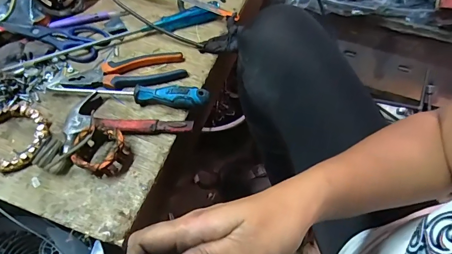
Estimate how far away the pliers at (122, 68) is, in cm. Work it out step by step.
Edges: (63, 78), (184, 60)
Real size across the view ~ 19.5 cm
Size in the image = sqrt((184 - 63)**2 + (78 - 60)**2) = 122 px
Focal length ~ 340 px
Depth = focal length * real size / size in the image = 340 * 19.5 / 122 = 54.3 cm
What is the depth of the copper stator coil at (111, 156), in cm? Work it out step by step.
Edges: (70, 156), (133, 156)
Real size across the view ~ 8.6 cm
Size in the image = 133 - 70 = 63 px
Depth = focal length * real size / size in the image = 340 * 8.6 / 63 = 46.4 cm
